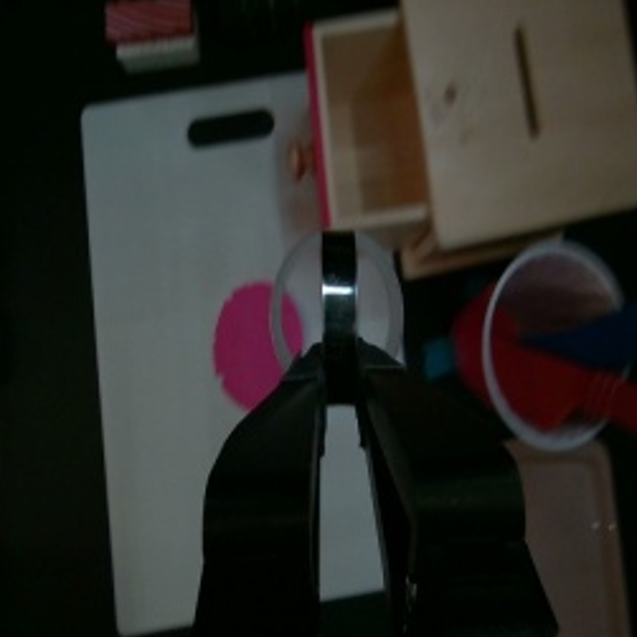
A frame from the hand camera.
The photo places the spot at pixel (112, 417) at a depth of 35.5 cm.
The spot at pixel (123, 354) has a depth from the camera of 35.9 cm.
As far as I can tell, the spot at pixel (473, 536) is 7.1 cm from the camera.
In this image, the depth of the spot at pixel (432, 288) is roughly 37.8 cm.
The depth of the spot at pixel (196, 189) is 36.7 cm.
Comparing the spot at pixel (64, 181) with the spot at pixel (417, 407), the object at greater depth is the spot at pixel (64, 181).
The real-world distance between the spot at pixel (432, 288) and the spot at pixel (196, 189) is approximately 23.2 cm.
